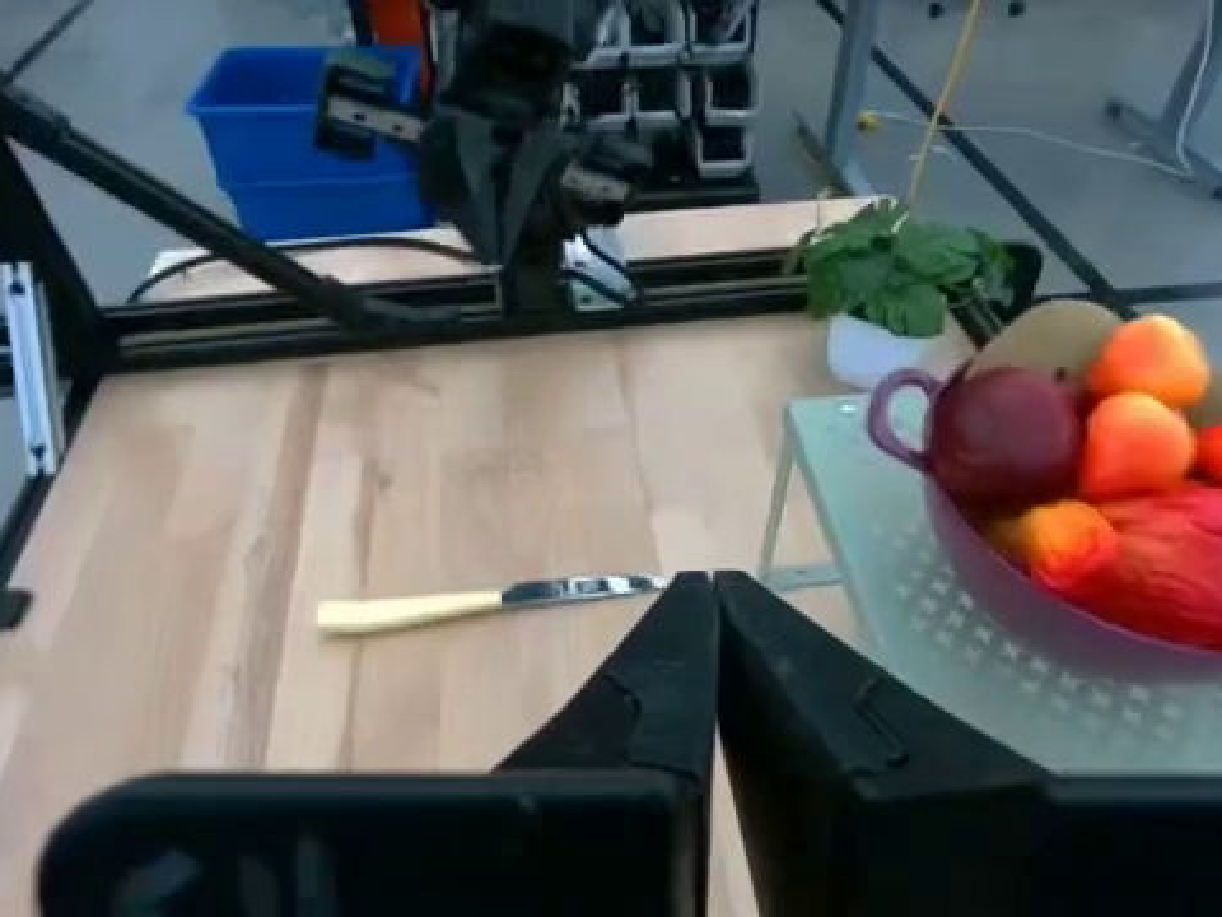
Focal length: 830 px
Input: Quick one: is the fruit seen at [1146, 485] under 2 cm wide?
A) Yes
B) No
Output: B) No
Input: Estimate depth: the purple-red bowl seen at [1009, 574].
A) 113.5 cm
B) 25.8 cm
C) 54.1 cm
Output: B) 25.8 cm
